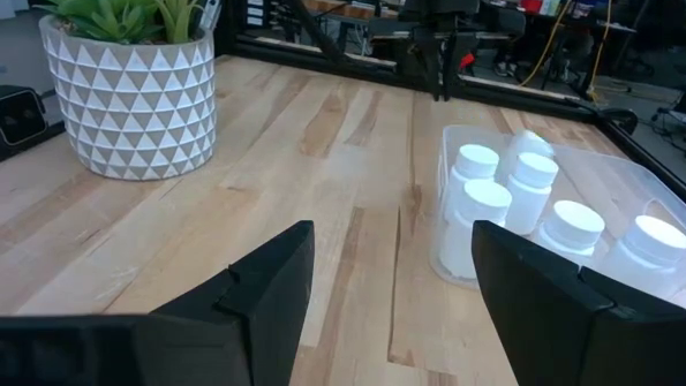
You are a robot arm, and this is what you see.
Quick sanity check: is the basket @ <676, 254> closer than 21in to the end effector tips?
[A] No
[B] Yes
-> [B]
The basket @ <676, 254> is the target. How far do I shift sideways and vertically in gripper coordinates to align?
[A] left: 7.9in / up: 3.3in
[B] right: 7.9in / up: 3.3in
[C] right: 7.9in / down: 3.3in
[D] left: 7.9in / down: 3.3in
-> [C]
